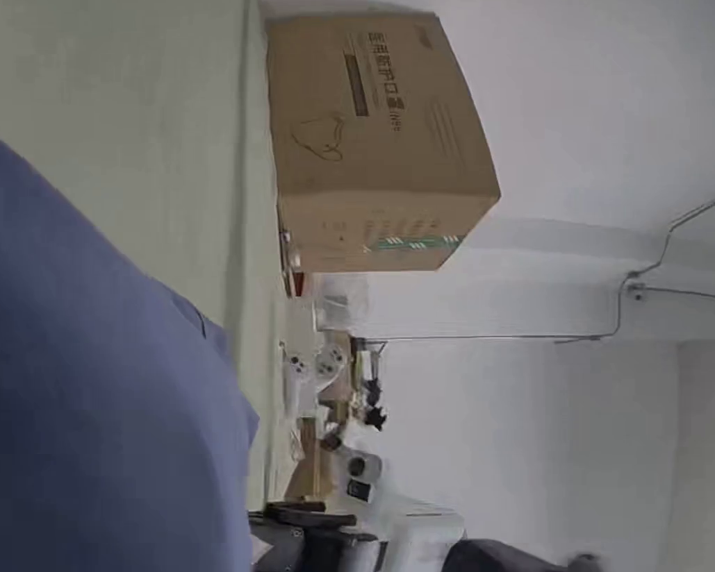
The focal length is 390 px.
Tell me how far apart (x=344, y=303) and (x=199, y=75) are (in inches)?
54.29

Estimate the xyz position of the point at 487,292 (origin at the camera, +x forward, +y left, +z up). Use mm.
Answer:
(2921, -974, -19)

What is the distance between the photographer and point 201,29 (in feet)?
0.80

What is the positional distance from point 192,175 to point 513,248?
2.43 meters

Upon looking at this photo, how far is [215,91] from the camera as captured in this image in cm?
27.1

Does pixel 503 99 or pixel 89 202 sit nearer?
pixel 89 202

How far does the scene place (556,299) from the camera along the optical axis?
2962mm

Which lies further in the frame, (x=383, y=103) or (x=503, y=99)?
(x=503, y=99)

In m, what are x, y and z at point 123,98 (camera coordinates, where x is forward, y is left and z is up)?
(0.120, 0.079, 0.075)

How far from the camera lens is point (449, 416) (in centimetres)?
306.7

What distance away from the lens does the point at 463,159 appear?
0.88 meters

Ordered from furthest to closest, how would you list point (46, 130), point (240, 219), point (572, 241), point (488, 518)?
1. point (488, 518)
2. point (572, 241)
3. point (240, 219)
4. point (46, 130)

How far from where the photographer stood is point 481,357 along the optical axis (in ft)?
10.59

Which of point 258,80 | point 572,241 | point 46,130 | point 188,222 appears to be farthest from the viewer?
point 572,241

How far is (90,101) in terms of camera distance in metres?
0.10

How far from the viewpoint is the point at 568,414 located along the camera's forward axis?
310.4cm

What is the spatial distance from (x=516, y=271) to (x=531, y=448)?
145.4 centimetres

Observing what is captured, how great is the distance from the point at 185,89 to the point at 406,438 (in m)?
3.14

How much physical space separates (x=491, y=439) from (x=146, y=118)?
11.035 feet

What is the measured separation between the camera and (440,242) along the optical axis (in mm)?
1112

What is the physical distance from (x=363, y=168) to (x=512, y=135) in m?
1.02

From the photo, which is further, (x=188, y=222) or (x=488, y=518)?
(x=488, y=518)

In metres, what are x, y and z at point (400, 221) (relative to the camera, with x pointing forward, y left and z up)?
(0.971, -0.108, 0.156)
